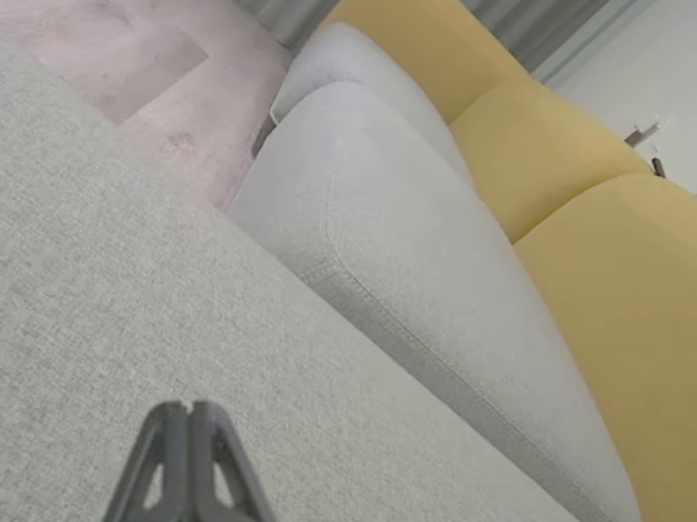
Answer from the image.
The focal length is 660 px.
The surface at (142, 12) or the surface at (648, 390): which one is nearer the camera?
The surface at (648, 390).
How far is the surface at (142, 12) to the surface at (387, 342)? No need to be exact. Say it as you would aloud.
One hundred seventy-three centimetres.
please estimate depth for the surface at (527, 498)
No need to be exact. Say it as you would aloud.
Forty-four centimetres.
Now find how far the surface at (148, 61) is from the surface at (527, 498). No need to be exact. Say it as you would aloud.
One hundred sixty-two centimetres.
